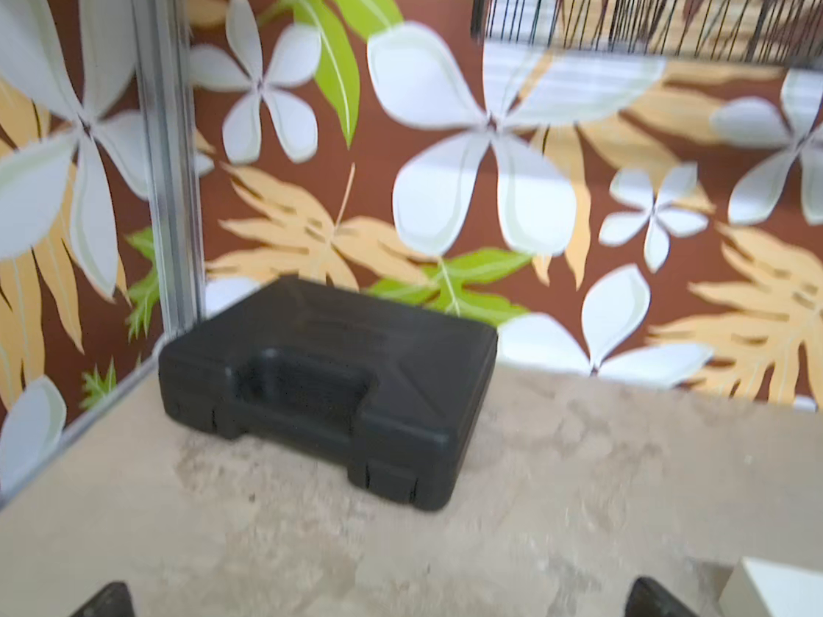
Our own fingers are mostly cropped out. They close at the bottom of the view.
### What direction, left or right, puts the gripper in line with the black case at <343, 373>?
It's left for the black case at <343, 373>.

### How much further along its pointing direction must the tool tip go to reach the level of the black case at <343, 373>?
Roughly 9.5 in.

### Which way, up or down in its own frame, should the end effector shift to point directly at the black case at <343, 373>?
Move down.

